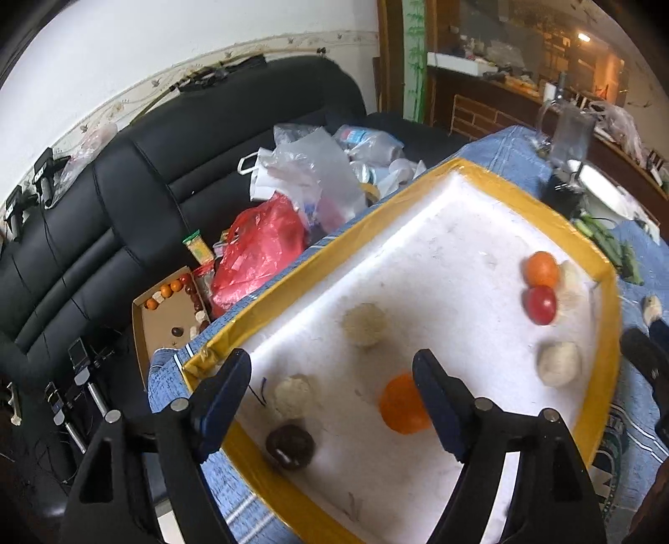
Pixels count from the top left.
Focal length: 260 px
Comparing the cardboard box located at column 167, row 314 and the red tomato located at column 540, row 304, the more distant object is the cardboard box.
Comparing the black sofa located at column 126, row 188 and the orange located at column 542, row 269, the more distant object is the black sofa.
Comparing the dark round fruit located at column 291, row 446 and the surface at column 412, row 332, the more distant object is the surface at column 412, row 332.
